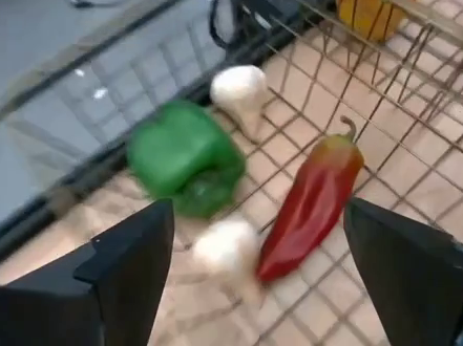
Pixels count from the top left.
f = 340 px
The gripper's maximum opening is 19 cm. Is the green pepper narrow enough to go between the fingers?

Yes

To be placed on the green pepper, does the red chilli have to go down or up in the frame?

Up

Moving the red chilli horizontally to reach the green pepper: right or left?

Left

